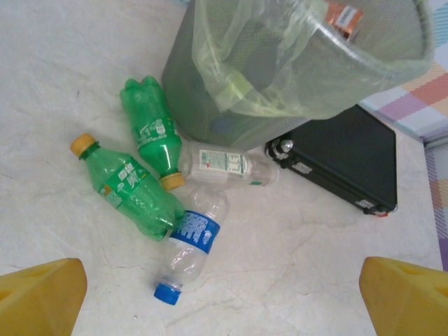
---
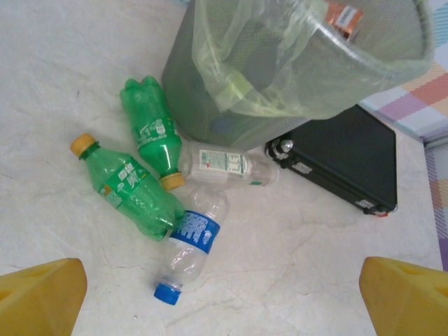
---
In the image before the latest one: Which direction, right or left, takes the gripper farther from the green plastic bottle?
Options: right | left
right
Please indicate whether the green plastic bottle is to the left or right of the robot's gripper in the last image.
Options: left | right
left
